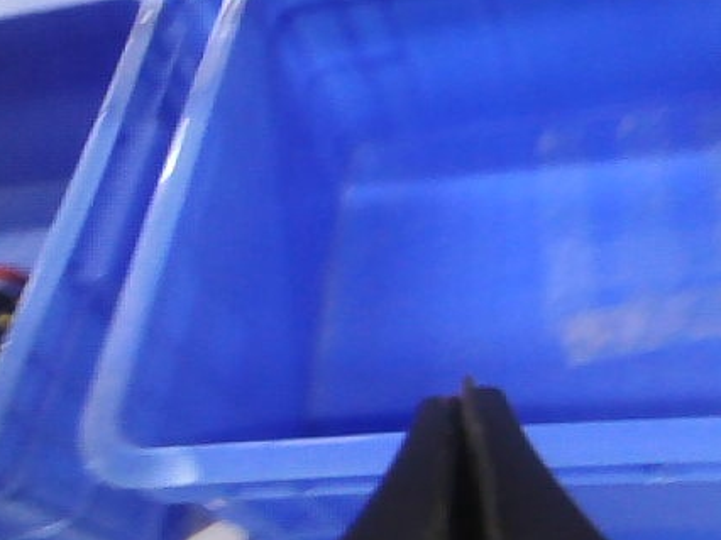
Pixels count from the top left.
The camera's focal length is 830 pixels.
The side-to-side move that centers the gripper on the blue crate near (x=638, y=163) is 5 inches to the right.
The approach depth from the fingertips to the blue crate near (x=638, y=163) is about 16 inches.
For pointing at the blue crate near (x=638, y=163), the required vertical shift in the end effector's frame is down.
